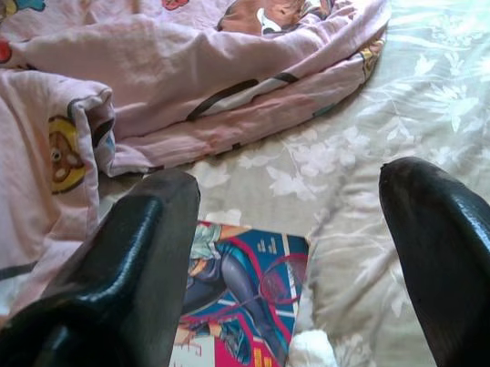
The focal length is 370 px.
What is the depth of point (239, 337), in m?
0.318
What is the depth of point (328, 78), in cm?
46.0
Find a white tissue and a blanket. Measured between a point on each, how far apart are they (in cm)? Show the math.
White tissue: pixel (311, 359), depth ≈ 29.0 cm
Blanket: pixel (118, 86), depth ≈ 41.2 cm
Difference across the image ≈ 33.4 cm
Depth difference = 41.2 - 29.0 = 12.2 cm
Straight-line distance = sqrt(difference across the image^2 + depth difference^2) = sqrt(33.4^2 + 12.2^2) = 35.6 cm
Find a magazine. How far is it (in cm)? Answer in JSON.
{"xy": [246, 270], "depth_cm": 34.8}
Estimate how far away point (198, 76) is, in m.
0.420
